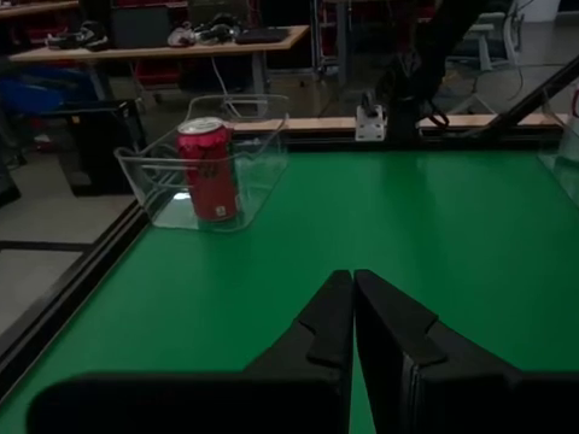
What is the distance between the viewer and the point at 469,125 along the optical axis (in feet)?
2.25

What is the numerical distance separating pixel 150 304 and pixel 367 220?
278 mm

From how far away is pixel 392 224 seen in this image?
49.3 centimetres

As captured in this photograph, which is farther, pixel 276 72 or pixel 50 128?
pixel 276 72

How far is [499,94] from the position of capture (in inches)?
120.21

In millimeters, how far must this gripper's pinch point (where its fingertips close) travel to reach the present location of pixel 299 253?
354

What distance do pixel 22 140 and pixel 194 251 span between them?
3.52 metres

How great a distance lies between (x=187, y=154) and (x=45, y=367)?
0.841ft

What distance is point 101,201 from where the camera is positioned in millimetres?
2510

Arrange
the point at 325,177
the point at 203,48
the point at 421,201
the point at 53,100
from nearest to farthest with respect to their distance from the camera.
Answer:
the point at 421,201
the point at 325,177
the point at 203,48
the point at 53,100

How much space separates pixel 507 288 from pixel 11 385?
1.526ft

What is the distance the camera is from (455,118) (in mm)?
756

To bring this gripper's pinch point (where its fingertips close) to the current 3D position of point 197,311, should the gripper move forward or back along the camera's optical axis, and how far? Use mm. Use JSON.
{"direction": "forward", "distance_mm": 292}

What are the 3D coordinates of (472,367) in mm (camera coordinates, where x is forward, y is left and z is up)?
(55, -27, -22)

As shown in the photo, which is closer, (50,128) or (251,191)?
(251,191)

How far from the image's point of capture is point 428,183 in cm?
57.0

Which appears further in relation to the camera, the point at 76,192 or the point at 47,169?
the point at 47,169

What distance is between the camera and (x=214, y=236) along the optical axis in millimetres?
510

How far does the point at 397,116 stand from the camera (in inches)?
25.75

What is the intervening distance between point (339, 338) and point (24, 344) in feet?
1.31

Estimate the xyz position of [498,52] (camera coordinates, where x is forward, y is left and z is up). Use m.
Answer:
(2.825, -1.569, 1.234)

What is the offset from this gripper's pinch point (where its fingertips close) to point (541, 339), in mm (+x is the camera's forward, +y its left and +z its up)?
(216, -203, -87)

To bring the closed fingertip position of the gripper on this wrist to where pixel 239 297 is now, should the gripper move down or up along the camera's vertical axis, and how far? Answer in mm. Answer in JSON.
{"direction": "down", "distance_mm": 64}

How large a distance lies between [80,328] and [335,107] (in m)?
2.98

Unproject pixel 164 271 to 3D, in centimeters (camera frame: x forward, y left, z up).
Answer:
(46.0, 14.4, -6.4)

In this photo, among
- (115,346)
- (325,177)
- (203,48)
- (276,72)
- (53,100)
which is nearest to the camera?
(115,346)

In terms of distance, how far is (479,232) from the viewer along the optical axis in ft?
1.51
